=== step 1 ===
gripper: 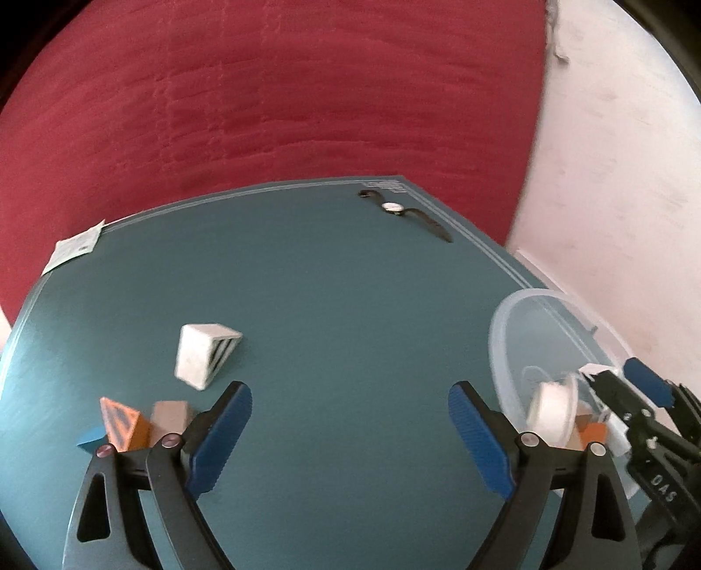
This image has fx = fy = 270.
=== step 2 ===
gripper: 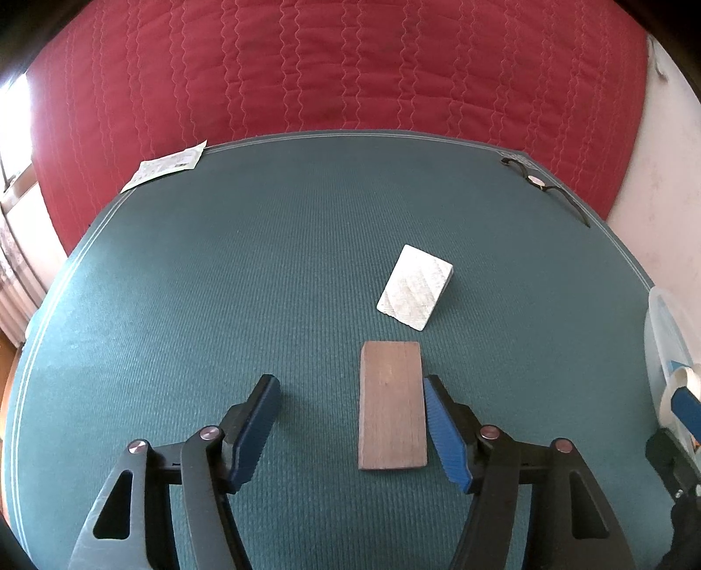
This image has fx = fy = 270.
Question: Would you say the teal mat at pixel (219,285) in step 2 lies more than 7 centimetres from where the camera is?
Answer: Yes.

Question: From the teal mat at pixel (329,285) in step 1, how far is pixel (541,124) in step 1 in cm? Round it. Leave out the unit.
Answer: 89

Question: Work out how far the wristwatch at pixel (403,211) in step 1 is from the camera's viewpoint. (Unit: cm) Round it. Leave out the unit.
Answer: 38

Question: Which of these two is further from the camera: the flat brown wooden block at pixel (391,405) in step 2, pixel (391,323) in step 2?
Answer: pixel (391,323) in step 2

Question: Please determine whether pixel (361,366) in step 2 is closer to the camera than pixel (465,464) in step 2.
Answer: No.

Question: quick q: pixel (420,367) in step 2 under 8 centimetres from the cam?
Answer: No.

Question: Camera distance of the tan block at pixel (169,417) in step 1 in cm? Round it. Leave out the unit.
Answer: 13

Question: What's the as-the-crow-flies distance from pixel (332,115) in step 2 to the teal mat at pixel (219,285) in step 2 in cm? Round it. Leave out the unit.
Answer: 38

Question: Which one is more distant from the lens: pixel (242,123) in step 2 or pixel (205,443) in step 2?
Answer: pixel (242,123) in step 2

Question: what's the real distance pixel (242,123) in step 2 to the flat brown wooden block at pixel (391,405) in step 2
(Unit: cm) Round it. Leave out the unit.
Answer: 48

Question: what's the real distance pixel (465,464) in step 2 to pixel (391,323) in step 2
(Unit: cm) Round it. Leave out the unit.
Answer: 9

